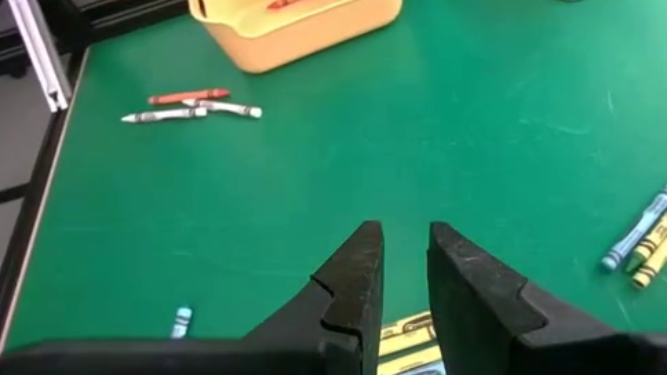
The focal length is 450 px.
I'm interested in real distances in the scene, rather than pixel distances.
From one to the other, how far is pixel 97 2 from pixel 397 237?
1.711 feet

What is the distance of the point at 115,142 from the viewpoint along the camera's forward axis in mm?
455

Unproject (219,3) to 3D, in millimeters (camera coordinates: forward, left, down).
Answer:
(485, 121, -198)

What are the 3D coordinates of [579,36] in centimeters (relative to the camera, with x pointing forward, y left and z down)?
(37.0, -21.7, -13.3)

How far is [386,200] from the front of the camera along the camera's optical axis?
333 mm

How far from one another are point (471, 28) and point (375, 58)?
0.10 m

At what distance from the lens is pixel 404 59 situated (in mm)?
414

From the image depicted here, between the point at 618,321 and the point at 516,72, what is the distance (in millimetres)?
215

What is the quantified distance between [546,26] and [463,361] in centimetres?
39.5

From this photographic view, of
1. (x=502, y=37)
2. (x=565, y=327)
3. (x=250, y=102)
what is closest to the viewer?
(x=565, y=327)

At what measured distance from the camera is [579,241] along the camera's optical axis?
27.4cm

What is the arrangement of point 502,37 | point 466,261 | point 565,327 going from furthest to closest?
point 502,37, point 466,261, point 565,327

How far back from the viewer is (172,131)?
442mm

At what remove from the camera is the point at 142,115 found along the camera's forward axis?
1.519 feet

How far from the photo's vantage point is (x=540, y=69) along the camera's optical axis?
1.187 feet

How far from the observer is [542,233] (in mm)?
285

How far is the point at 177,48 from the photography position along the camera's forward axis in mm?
523

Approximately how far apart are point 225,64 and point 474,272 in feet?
1.48

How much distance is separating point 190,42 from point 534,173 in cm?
40.6

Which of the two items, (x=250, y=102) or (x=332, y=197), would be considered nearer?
(x=332, y=197)

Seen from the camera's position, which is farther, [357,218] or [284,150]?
[284,150]

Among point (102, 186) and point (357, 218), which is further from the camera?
point (102, 186)

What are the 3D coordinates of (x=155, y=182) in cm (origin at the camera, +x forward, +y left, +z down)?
(40.9, 15.6, -0.5)
